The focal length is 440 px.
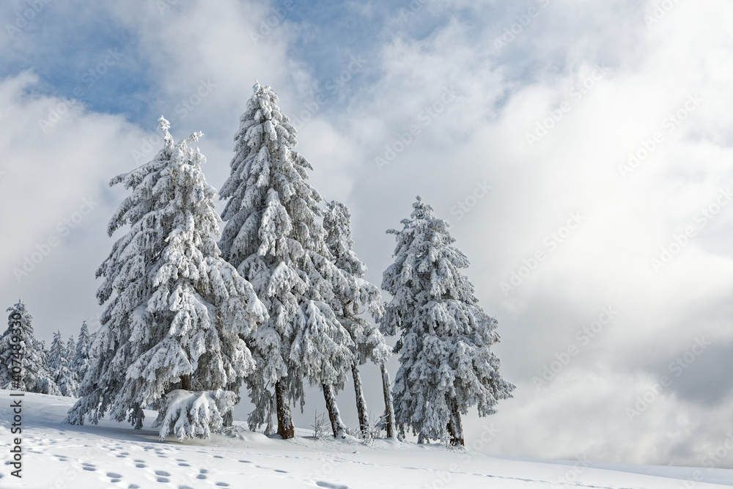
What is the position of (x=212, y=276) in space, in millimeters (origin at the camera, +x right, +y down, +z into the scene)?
(-5060, 1058, 14430)

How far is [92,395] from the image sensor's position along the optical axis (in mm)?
14359

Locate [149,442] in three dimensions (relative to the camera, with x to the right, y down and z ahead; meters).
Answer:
(-5.87, 5.35, 11.89)

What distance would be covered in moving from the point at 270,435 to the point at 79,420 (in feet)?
20.7

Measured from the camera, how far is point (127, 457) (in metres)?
8.41

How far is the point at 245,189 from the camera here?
733 inches

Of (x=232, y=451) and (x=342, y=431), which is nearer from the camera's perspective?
(x=232, y=451)

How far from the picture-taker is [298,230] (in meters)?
18.3

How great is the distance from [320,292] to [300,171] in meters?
5.26

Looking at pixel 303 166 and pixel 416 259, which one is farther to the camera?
pixel 416 259

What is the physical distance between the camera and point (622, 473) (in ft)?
44.0

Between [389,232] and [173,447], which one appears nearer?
[173,447]

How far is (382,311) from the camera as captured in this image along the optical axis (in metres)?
20.8

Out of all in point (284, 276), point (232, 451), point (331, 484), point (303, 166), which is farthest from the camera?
point (303, 166)

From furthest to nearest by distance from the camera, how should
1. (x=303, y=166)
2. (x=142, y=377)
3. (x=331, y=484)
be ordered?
(x=303, y=166)
(x=142, y=377)
(x=331, y=484)

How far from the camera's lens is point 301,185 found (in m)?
18.2

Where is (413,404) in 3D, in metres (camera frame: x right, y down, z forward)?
(2.38, 8.05, 22.16)

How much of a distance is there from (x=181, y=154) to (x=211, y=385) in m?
7.87

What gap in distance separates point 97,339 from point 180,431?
4.39 m

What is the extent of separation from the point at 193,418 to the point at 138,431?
4342 mm

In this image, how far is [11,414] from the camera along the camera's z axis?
14281 millimetres

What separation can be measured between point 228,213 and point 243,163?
2298 millimetres

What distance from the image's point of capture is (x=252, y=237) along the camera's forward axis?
58.2 ft
